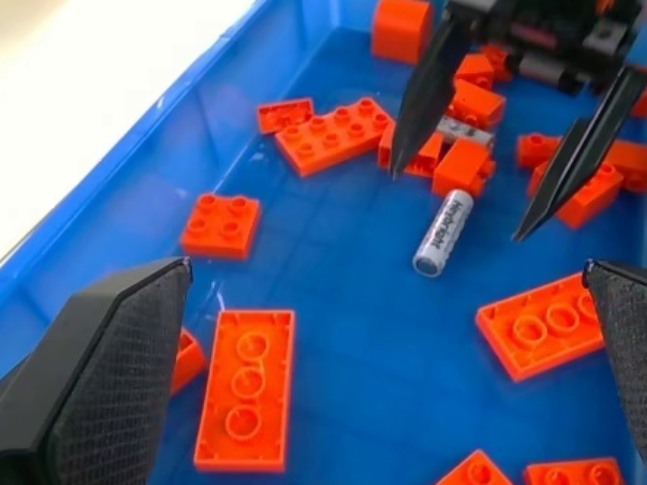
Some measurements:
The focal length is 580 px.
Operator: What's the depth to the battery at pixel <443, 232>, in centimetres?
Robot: 25.0 cm.
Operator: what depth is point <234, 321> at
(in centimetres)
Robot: Close to 22.8 cm.
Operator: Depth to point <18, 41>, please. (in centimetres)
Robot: Point <18, 41> sits about 40.8 cm away.
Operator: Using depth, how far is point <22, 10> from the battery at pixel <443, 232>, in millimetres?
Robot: Looks like 379 mm.
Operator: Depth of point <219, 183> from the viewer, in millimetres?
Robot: It's roughly 290 mm from the lens.
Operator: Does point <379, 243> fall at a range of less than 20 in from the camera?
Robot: Yep.
